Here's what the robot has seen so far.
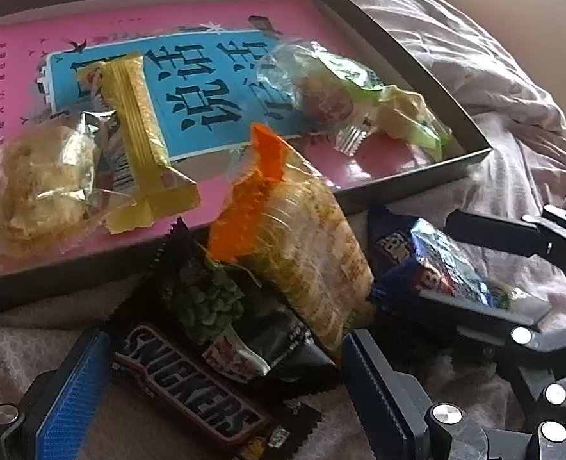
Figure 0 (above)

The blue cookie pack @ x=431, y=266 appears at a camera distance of 0.155 meters.
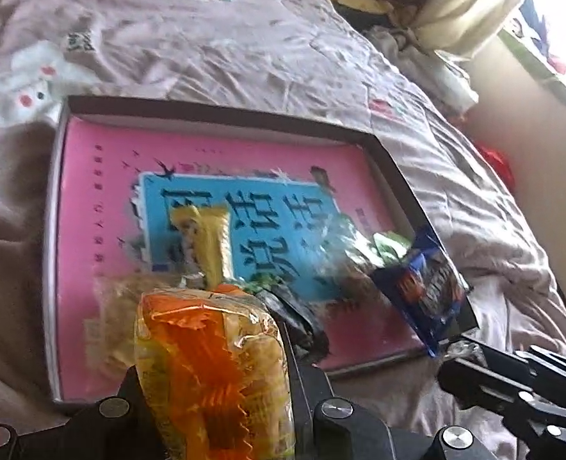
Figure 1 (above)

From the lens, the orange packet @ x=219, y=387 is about 0.071 meters away.
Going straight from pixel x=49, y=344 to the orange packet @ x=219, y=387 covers 0.128 meters.
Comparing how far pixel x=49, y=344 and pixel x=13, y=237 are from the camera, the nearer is pixel x=49, y=344.
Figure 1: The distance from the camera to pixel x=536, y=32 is 1.631 meters.
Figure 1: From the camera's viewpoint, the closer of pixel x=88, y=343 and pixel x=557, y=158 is pixel x=88, y=343.
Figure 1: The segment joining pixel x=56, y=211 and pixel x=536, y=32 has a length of 2.343 meters.
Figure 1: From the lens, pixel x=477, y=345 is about 0.200 meters away.
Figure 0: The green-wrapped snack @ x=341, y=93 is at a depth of 0.205 meters.
